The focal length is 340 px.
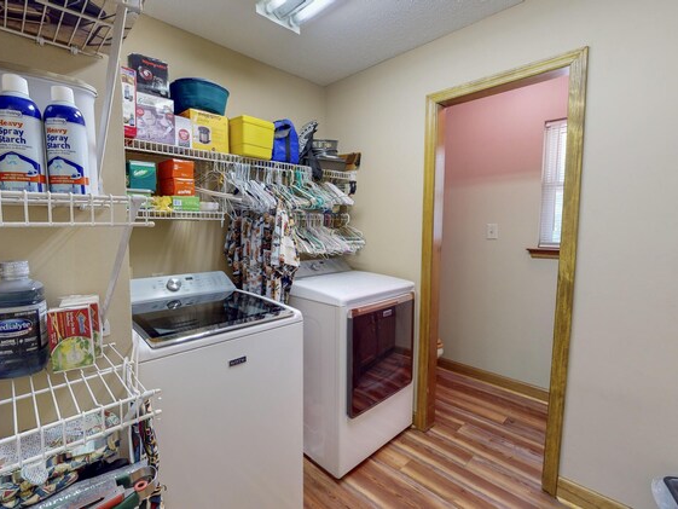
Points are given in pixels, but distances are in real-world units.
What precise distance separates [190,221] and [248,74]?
1.07 m

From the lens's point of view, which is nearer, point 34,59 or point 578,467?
point 34,59

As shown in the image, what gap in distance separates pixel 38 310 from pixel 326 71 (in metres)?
2.32

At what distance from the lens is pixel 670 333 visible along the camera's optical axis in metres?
1.32

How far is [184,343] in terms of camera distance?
1206mm

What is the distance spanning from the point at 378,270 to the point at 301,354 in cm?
110

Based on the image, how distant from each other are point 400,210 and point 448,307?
4.18ft

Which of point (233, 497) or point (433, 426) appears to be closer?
point (233, 497)

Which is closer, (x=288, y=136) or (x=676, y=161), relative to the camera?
(x=676, y=161)

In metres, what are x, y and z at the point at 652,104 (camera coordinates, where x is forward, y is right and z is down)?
(1.31, 1.29, -0.62)

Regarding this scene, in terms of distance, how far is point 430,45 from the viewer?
6.72 ft

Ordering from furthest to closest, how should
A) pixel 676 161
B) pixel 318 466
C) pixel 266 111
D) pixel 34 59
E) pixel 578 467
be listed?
pixel 266 111
pixel 318 466
pixel 578 467
pixel 676 161
pixel 34 59

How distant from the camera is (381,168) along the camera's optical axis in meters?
2.38

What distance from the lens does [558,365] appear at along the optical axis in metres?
1.61

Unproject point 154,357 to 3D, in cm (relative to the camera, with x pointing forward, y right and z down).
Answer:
(113, -60, 34)

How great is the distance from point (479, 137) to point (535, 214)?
81 centimetres

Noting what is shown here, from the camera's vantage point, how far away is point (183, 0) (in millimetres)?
1715

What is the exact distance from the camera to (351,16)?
5.87 feet

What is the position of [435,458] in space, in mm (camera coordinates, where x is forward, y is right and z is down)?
(1976, 582, 1219)

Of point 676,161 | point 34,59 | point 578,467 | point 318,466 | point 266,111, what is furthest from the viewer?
point 266,111

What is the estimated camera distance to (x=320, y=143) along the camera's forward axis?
2.42 meters

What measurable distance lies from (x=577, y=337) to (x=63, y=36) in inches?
84.9

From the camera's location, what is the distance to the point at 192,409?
1.22 metres
